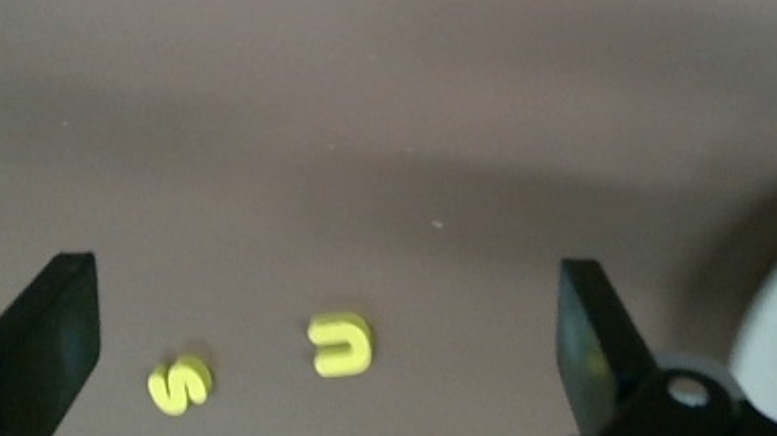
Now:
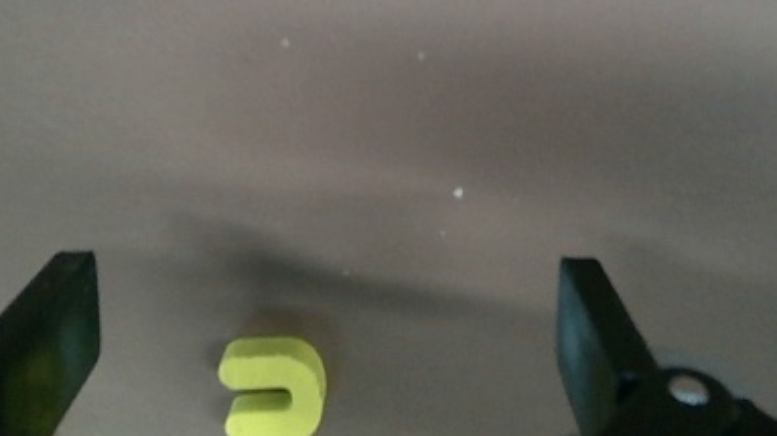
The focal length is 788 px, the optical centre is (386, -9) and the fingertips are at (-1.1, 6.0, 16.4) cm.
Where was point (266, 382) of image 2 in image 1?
[335, 339]
